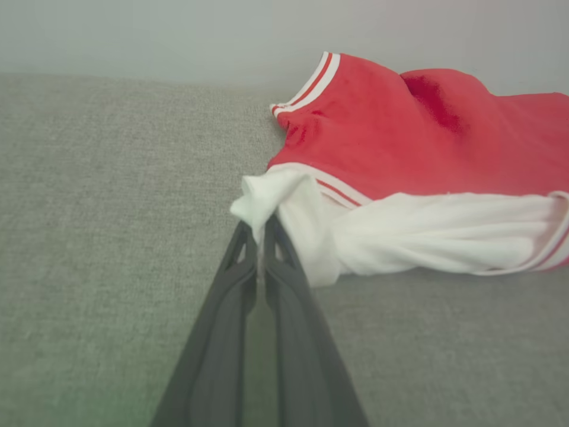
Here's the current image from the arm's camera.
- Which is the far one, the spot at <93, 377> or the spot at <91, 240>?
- The spot at <91, 240>.
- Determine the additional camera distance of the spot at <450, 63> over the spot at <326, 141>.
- Around 0.182 metres.
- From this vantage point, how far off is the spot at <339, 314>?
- Around 0.124 metres.
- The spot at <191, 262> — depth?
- Around 0.128 metres.
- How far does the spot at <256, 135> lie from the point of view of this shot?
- Around 0.195 metres.
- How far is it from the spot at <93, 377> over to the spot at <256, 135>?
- Around 0.155 metres.
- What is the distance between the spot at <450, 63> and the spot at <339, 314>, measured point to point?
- Around 0.400 metres.
